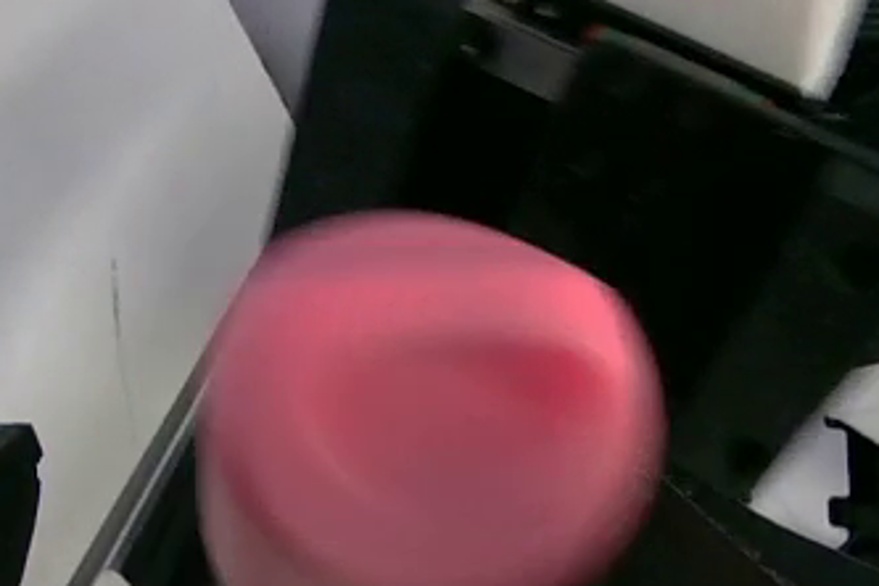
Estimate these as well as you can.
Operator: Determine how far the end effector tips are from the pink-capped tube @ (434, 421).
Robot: 4.7 centimeters
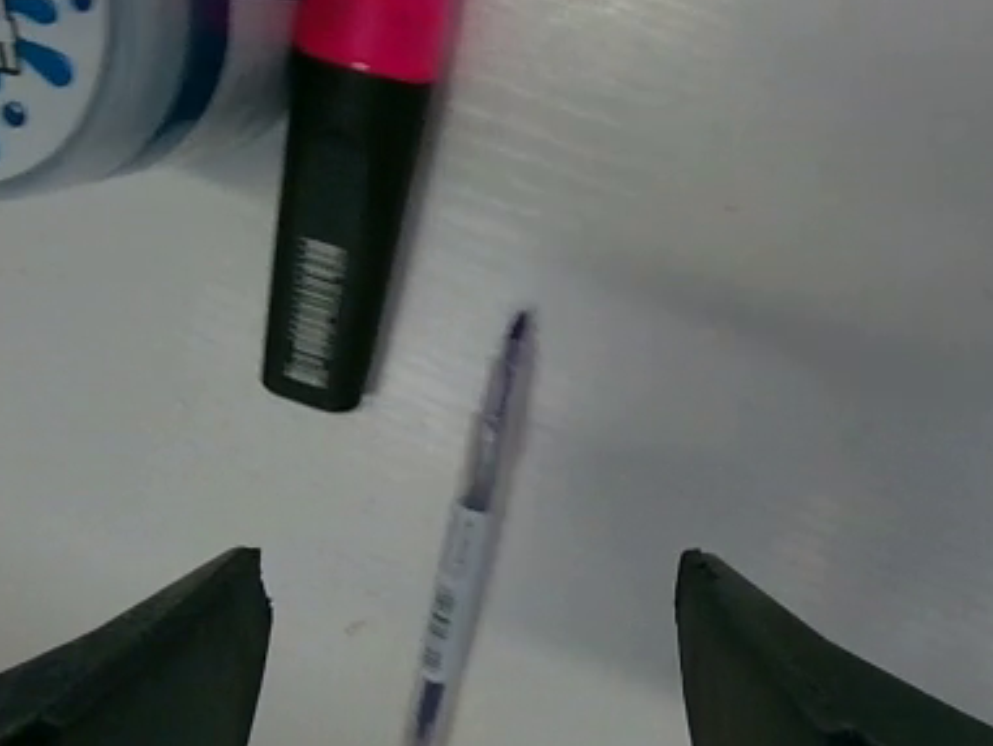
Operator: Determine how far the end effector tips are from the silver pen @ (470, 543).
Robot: 9.0 centimeters
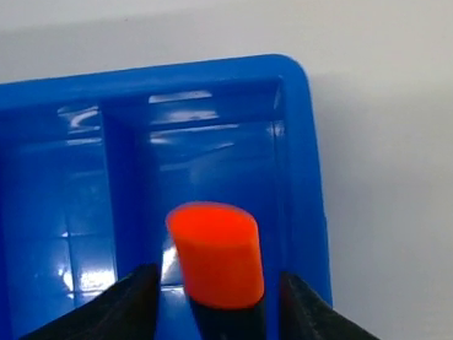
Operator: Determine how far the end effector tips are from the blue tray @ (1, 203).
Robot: 17.9 centimeters
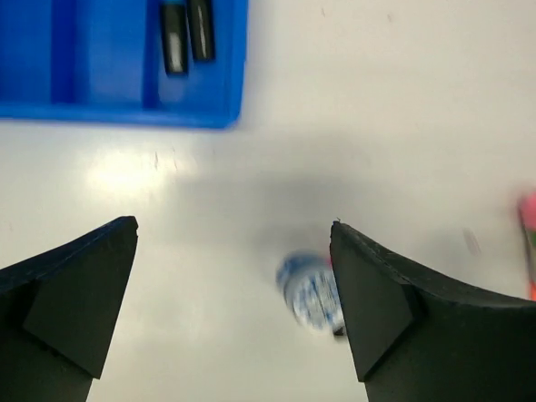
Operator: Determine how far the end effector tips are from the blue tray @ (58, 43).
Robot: 29.3 centimeters
